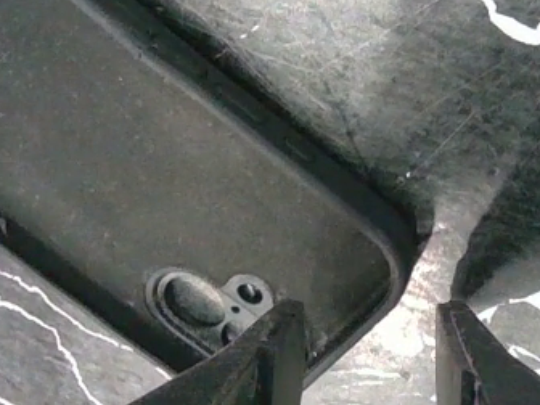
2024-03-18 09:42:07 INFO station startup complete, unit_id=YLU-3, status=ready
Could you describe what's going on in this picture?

A dark phone case with a camera cutout near one corner lies on a dark, marble-patterned surface with white veins. Two dark gripper fingers reach in from the bottom edge, one of them overlapping the case near its corner.

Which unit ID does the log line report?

YLU-3

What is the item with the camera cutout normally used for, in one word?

Protection

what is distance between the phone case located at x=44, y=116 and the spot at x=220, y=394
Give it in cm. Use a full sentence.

The phone case located at x=44, y=116 and the spot at x=220, y=394 sit about 10 centimetres from each other.

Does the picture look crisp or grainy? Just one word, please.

Grainy

